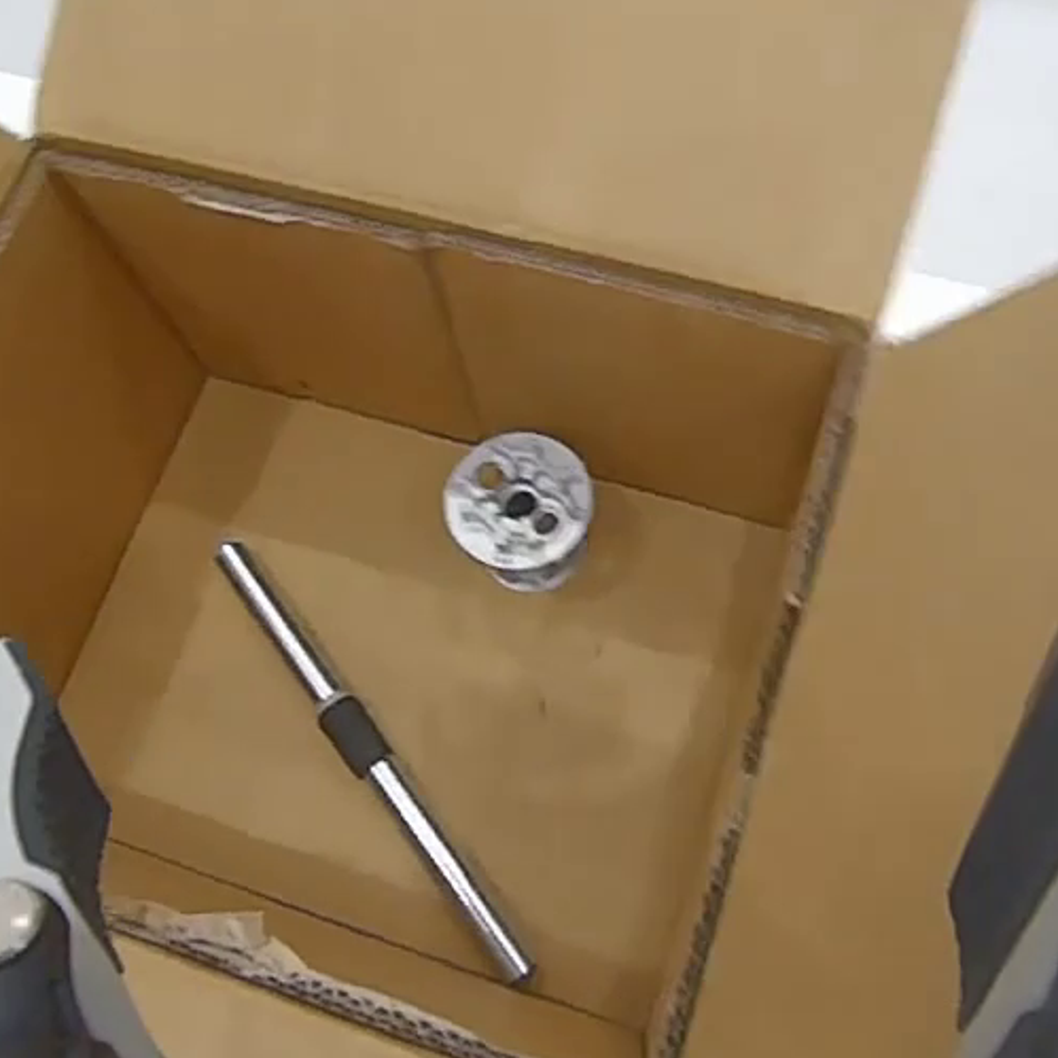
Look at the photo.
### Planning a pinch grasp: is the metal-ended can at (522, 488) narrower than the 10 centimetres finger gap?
Yes.

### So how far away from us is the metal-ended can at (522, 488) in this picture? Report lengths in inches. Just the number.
16.4

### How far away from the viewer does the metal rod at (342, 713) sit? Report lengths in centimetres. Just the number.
42.3

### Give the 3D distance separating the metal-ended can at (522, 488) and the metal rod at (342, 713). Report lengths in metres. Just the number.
0.118

